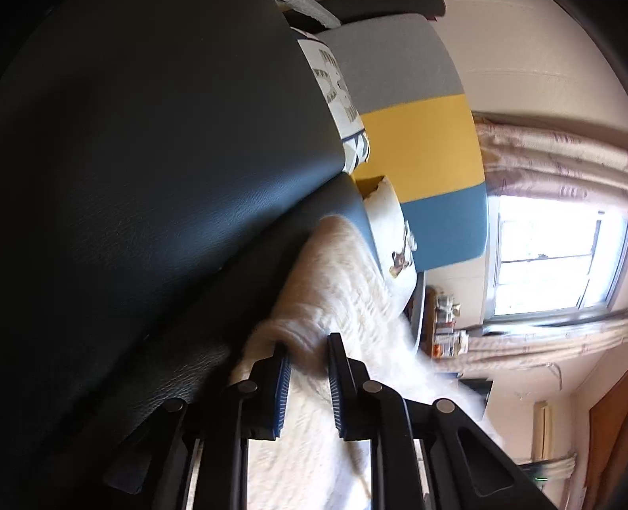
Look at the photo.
Input: what is distance of the spot at x=252, y=165 to the camera
Output: 0.157 m.
Input: From the camera, how far is the dark couch seat @ x=163, y=164?
Output: 0.098 m.
Input: Given the spot at x=409, y=223 and the spot at x=496, y=362, return the one closer to the camera.
Output: The spot at x=409, y=223.
